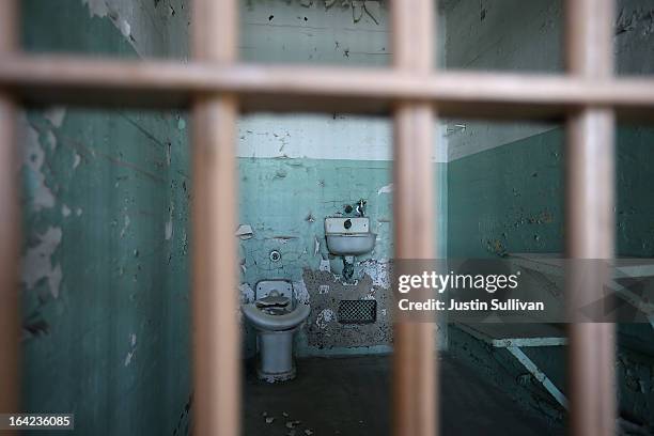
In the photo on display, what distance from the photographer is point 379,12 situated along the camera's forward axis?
10.2 feet

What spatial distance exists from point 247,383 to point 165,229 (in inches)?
61.1

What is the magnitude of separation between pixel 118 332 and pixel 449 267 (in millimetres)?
2464

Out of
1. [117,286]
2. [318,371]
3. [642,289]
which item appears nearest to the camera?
[117,286]

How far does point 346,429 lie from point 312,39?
2.69 m

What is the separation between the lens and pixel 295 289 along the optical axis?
3.04 metres

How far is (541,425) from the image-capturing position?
202 centimetres

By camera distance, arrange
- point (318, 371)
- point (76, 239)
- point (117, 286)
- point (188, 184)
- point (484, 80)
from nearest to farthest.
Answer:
point (484, 80)
point (76, 239)
point (117, 286)
point (188, 184)
point (318, 371)

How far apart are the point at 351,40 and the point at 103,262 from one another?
9.05 feet

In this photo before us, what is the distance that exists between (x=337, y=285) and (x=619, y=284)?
2.06m

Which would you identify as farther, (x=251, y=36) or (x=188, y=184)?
(x=251, y=36)

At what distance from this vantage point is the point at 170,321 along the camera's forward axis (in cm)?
164

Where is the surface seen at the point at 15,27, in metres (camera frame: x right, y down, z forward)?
(-0.31, -0.19, 0.39)

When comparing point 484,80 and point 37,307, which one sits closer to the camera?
point 484,80

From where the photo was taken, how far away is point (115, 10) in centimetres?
98

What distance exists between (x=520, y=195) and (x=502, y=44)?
97 centimetres

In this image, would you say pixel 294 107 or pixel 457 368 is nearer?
pixel 294 107

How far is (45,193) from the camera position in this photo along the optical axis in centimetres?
68

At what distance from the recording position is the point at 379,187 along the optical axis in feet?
10.3

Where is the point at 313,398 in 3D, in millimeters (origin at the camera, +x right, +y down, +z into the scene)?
(-82, 1102, 2420)

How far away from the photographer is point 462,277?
2678 mm

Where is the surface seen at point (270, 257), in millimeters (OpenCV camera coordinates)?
(-425, 296, 2996)

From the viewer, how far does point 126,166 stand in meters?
1.09
